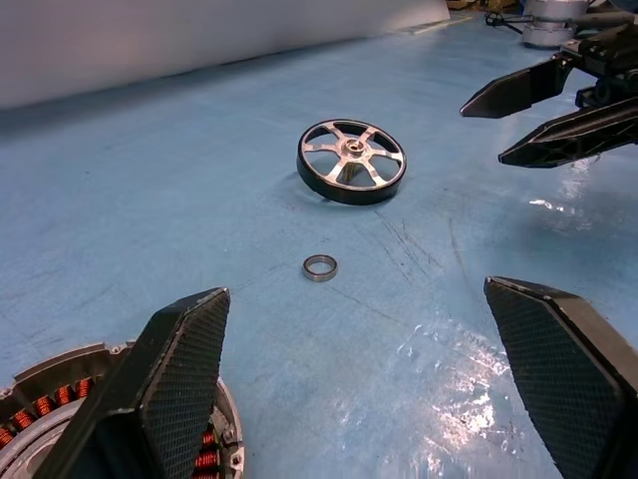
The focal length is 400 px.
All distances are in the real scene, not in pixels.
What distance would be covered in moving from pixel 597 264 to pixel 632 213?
78 mm

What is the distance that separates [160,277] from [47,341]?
60mm

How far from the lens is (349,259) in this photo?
0.24 metres

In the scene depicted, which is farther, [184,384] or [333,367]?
[333,367]

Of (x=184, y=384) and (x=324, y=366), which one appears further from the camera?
(x=324, y=366)

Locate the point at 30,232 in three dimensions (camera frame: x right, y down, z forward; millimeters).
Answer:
(-187, -7, 251)

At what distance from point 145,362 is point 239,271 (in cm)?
16.0

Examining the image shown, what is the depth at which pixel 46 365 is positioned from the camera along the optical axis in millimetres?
147

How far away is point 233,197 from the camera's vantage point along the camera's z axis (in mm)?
291

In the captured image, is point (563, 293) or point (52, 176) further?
point (52, 176)

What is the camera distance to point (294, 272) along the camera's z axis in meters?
0.23

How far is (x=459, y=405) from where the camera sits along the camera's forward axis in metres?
0.17

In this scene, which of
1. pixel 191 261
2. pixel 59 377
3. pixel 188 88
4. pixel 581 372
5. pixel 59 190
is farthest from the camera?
pixel 188 88

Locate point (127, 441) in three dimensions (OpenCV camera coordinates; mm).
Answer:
(-30, 31, 61)

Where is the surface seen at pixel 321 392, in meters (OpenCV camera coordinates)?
(0.001, 0.065, 0.169)

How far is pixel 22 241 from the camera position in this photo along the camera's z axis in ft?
0.80

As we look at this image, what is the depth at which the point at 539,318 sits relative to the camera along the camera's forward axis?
0.08 meters

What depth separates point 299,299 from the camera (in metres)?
0.21

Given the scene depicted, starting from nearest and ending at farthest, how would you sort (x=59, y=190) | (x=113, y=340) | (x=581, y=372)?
(x=581, y=372)
(x=113, y=340)
(x=59, y=190)

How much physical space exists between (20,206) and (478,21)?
1063 mm

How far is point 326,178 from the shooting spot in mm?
280

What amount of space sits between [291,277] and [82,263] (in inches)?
4.84

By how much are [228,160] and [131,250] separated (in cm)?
13.3
